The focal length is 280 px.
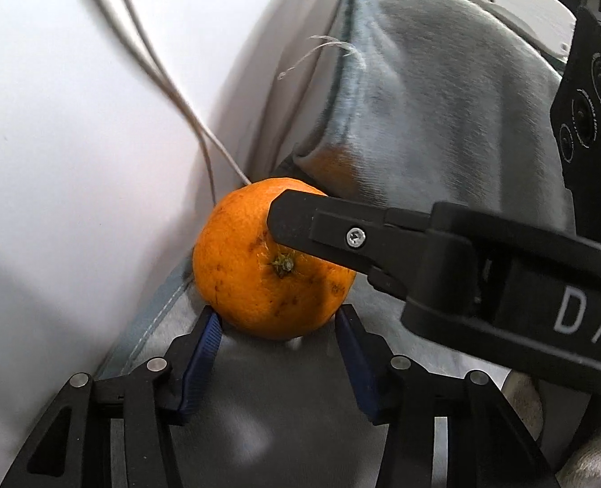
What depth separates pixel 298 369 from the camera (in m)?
0.112

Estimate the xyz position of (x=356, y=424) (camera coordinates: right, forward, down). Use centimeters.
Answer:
(2.6, 9.9, 7.8)

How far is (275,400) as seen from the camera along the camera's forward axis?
9.9 cm

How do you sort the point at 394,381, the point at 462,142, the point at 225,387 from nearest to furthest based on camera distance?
the point at 394,381, the point at 225,387, the point at 462,142

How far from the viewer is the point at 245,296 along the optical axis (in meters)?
0.102

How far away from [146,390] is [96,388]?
0.072 feet

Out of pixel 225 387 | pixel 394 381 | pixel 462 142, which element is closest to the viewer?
pixel 394 381

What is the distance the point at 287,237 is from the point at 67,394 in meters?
0.089

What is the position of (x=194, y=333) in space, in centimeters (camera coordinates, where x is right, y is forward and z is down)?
(-3.9, 9.3, 3.4)

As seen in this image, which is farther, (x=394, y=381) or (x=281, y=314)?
(x=281, y=314)

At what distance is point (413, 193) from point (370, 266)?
9.8 cm

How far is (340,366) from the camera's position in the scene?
11.7cm

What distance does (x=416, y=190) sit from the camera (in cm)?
14.6

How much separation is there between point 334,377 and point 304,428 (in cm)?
2.8

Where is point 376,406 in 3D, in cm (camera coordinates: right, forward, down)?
(2.2, 6.6, 4.6)

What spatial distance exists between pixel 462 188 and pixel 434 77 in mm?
73

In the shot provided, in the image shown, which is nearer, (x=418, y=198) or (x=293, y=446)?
(x=293, y=446)

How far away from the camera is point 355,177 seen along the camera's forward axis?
0.142m

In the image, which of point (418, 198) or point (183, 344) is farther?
point (418, 198)

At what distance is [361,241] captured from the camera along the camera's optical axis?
6.9cm

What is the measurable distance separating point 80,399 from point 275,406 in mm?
74

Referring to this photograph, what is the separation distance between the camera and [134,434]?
4.5 cm

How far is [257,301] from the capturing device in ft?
0.333
